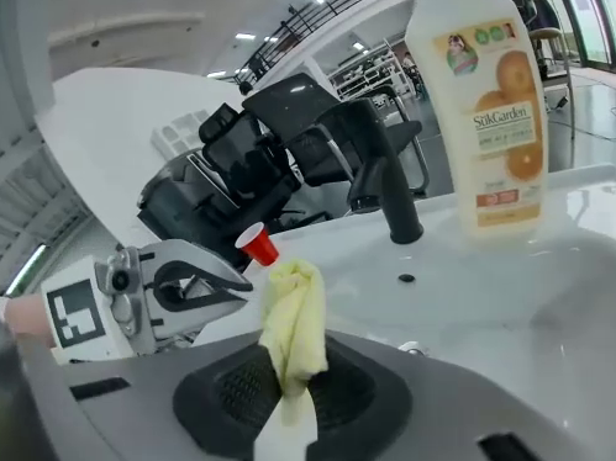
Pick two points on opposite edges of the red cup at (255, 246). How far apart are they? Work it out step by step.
True size ≈ 9.0 cm
Edges: (247, 229), (265, 266)
Apparent size = √((265 − 247)² + (266 − 229)²) = 41 px
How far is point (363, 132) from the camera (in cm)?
16.7
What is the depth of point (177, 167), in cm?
114.4
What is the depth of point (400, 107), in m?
0.759
